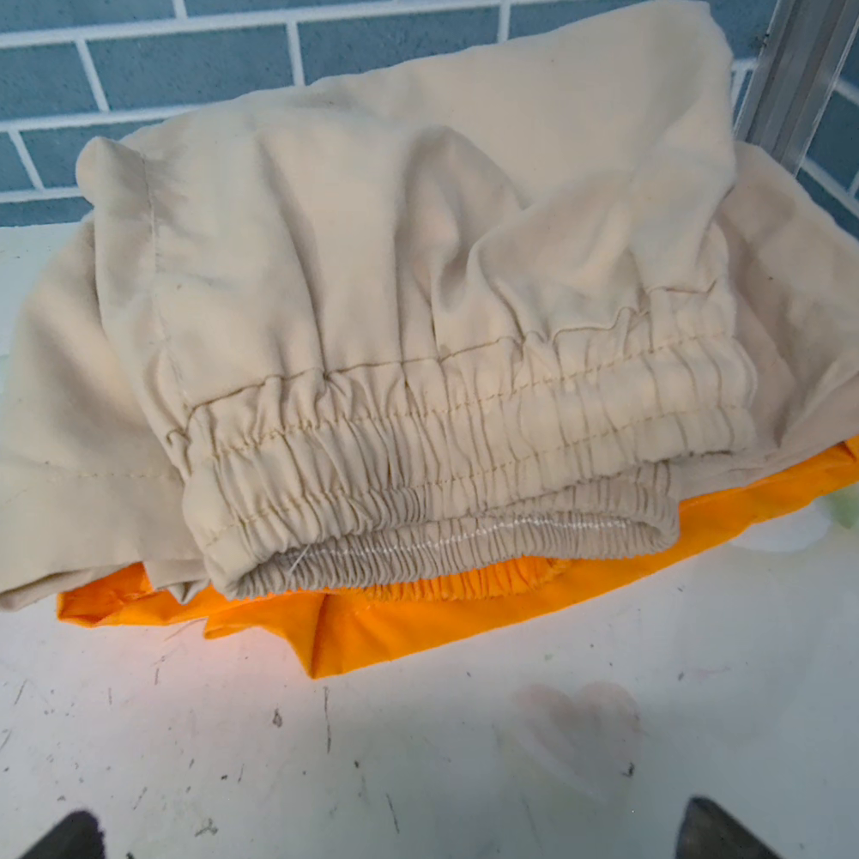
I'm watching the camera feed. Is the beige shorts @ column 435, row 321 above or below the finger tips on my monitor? In the photo, the beige shorts @ column 435, row 321 is above the finger tips.
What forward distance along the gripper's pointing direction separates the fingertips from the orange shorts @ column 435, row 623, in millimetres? 90 millimetres from the fingertips.
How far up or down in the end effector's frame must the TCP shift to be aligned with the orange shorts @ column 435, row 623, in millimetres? You'd move 32 millimetres down.
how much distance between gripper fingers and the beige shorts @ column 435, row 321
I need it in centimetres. Close to 12.2 centimetres.
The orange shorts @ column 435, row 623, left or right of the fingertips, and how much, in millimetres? About 21 millimetres right.
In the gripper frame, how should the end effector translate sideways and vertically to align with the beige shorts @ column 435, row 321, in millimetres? The gripper should go 18 millimetres right and 55 millimetres up.
